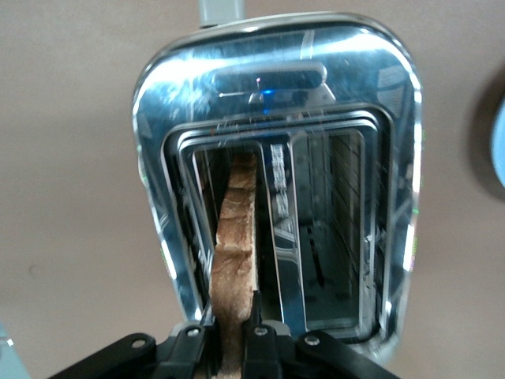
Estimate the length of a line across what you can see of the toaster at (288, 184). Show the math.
True size ≈ 15.3 cm
Edges: (141, 179), (419, 189)
Apparent size = √((419 − 141)² + (189 − 179)²) = 278 px
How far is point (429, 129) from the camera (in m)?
0.33
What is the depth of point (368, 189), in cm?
16.7
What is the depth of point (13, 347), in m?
0.48
